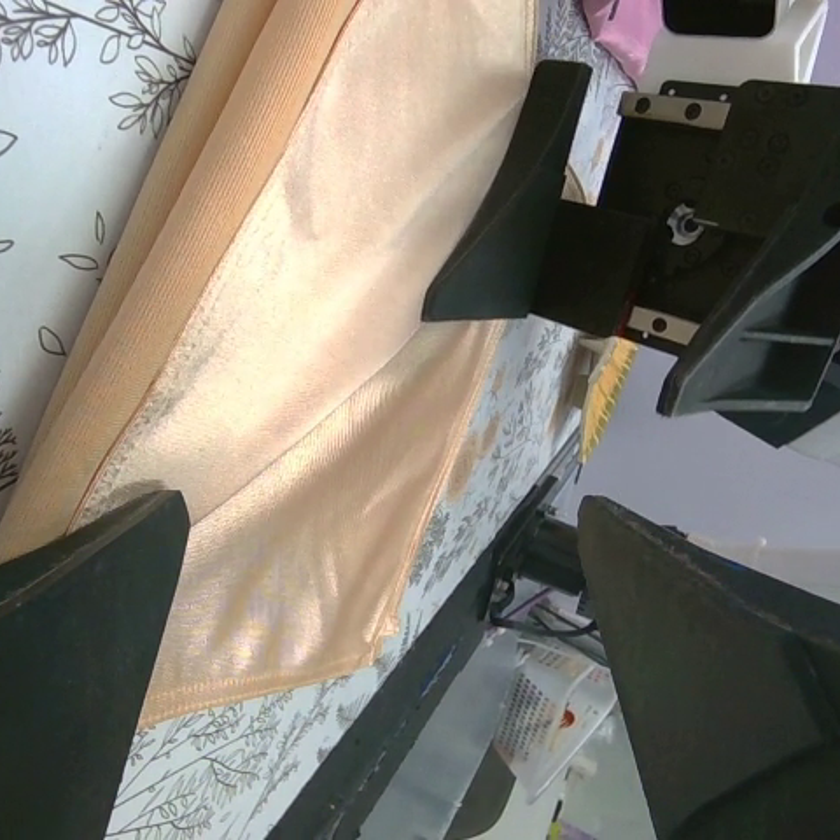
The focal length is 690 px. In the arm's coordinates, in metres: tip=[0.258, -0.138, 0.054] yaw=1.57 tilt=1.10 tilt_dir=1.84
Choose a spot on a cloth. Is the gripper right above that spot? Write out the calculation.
Cloth: pixel (263, 377)
Spot straight below the gripper: (229, 454)
Gap right in the picture ≈ 0.015 m
Gap up in the picture ≈ 0.013 m
Picture right, in the arm's axes = (cos(yaw), sin(yaw)) = (cos(1.57), sin(1.57)) = (0.001, 1.000)
Picture up, in the arm's axes = (-sin(yaw), cos(yaw)) = (-1.000, 0.001)
Move = gap right × picture right + gap up × picture up = 0.015 × (0.001, 1.000) + 0.013 × (-1.000, 0.001) = (-0.013, 0.015) m
Goal = tip + move = (0.258, -0.138) + (-0.013, 0.015) = (0.245, -0.123) m
Distance to move = √((-0.013)² + 0.015²) = 0.01985 m
Lined up (within 0.02 m)? 0.01985 < 0.02, so yes
